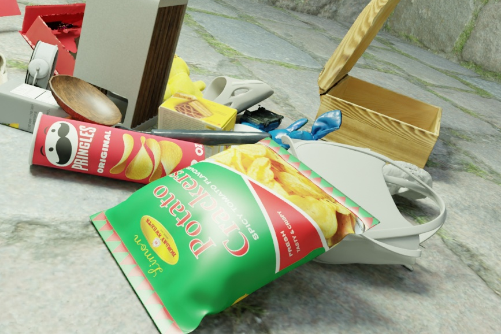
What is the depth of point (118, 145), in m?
0.668
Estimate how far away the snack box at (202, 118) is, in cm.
81.8
